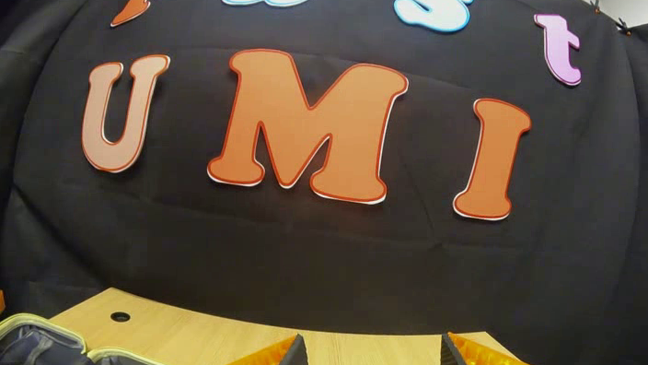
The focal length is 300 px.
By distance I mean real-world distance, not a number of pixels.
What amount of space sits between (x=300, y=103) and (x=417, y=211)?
0.347 meters

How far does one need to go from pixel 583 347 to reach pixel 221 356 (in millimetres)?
1180

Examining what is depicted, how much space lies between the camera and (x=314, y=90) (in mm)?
577

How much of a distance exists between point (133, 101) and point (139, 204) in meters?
0.277

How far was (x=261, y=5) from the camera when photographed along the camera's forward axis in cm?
58.5

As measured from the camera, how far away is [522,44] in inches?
22.43

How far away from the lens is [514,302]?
0.617 metres

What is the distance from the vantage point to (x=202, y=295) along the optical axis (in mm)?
645

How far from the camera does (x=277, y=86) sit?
577mm

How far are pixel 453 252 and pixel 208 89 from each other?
682 millimetres

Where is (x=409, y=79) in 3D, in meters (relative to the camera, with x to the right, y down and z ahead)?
(0.171, -0.251, 0.575)

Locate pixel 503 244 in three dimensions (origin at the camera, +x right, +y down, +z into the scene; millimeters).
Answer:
(425, 164, 597)

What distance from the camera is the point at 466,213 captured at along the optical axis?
23.07 inches

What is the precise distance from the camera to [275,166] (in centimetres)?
58.4

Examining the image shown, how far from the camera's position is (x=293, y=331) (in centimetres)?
65.3

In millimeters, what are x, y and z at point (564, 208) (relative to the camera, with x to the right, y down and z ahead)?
(630, 65, 587)

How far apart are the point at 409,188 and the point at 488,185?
0.623 feet

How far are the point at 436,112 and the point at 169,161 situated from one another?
0.590 m
